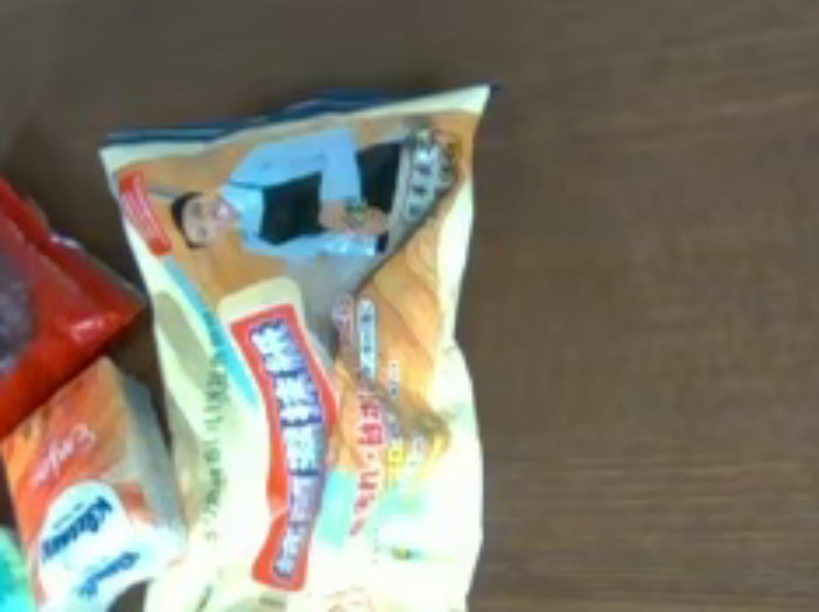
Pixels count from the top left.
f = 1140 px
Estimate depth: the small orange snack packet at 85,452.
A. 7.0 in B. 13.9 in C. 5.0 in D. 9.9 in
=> B. 13.9 in
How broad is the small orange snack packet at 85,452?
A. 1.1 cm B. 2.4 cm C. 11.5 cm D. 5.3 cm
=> D. 5.3 cm
